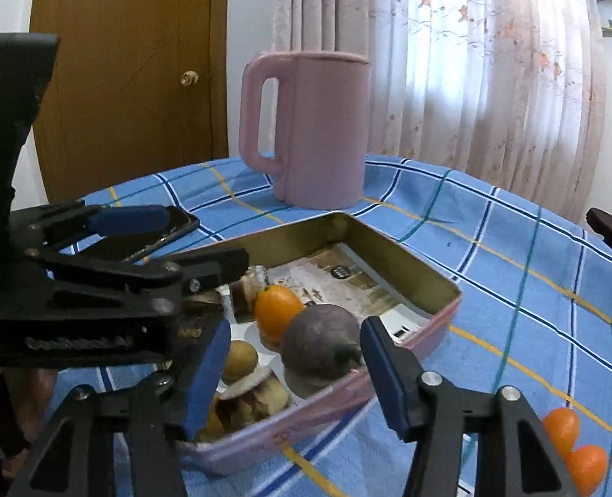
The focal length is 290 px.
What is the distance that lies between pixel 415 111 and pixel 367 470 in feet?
3.815

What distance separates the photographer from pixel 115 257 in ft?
0.850

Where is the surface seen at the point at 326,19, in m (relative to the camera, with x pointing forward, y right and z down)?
(0.714, 0.077, -0.752)

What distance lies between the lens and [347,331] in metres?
0.149

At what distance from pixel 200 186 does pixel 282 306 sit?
28.9 cm

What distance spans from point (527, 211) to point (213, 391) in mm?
409

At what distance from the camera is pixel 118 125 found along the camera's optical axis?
0.778 meters

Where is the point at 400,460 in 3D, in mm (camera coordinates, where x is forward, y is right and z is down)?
(122, 55, 119)

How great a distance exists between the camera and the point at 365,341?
11.1cm

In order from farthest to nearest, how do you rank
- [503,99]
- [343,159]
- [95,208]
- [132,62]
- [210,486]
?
[503,99] → [132,62] → [343,159] → [95,208] → [210,486]

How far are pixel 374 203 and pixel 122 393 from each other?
1.299 ft

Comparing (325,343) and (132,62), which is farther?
(132,62)

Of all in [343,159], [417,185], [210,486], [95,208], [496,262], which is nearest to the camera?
[210,486]

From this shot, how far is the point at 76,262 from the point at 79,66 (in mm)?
1053

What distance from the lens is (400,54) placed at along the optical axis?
81.5 cm

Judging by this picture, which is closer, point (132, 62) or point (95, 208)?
point (95, 208)

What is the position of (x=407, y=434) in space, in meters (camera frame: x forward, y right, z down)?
(0.062, 0.028, 0.050)

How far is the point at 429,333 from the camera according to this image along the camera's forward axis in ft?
0.525

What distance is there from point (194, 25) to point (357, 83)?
82.3cm

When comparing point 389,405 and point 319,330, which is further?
point 319,330

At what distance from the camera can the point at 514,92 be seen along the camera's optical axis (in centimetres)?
93.1

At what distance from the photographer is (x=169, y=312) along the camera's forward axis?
0.077 metres

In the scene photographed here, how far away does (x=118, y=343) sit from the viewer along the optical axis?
3.03 inches
